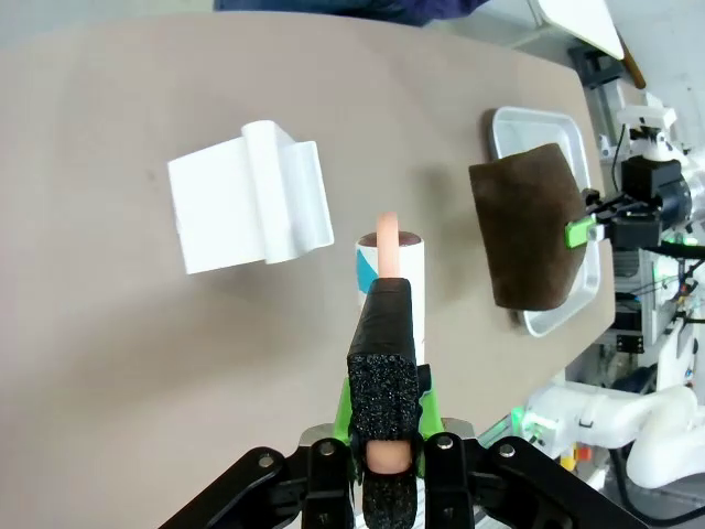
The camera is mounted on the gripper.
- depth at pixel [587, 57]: 2.548 m.
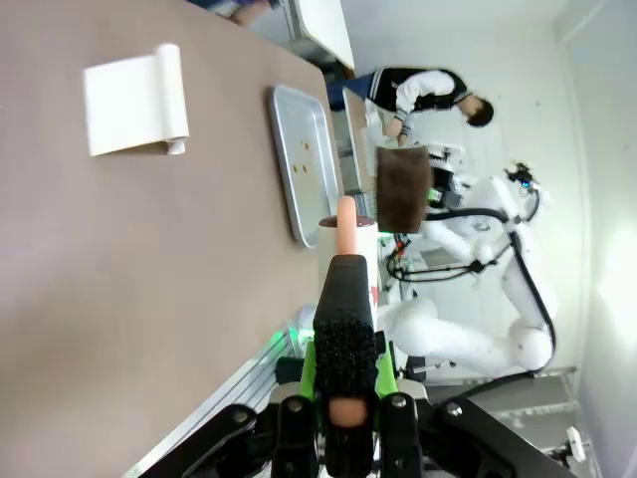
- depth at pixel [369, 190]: 2.143 m.
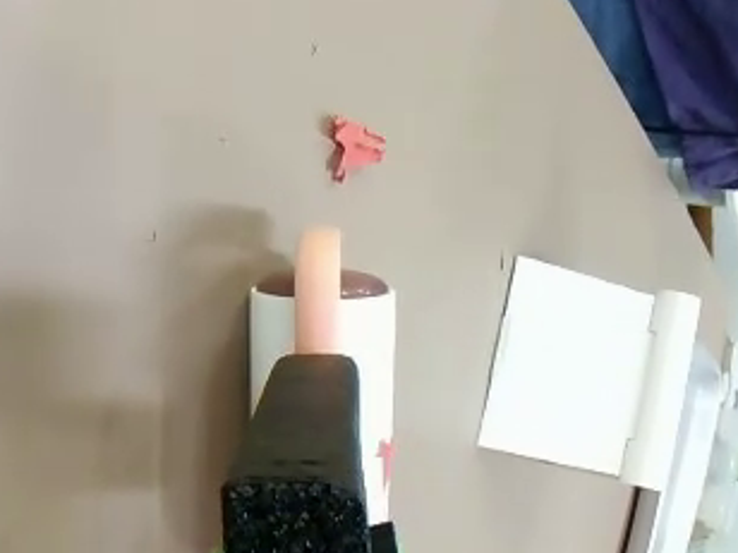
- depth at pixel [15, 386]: 0.199 m.
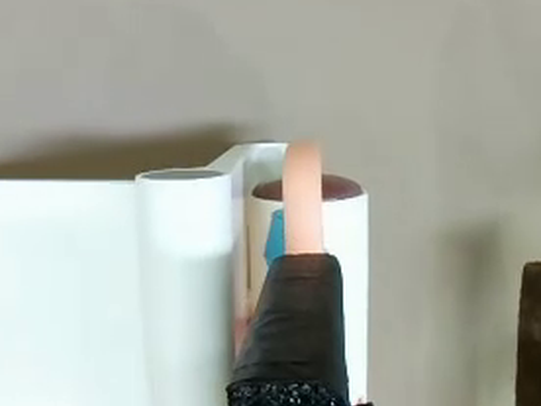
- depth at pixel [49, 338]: 0.214 m.
